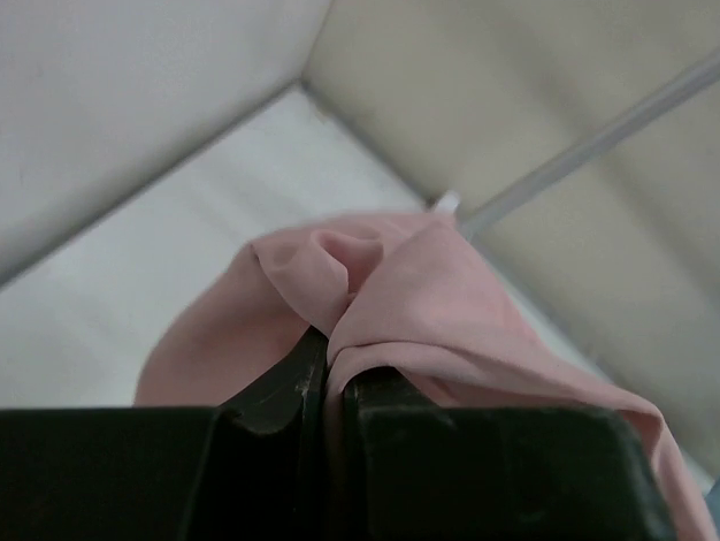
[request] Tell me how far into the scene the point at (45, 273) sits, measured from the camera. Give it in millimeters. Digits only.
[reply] 446
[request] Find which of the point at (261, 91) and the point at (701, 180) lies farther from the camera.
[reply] point at (261, 91)
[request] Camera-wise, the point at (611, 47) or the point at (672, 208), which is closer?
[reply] point at (611, 47)
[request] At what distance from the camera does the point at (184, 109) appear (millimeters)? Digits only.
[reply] 504
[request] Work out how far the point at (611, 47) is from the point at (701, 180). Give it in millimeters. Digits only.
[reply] 197
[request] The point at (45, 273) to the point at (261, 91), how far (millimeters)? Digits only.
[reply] 370
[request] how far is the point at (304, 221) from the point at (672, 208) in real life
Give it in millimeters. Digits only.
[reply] 483
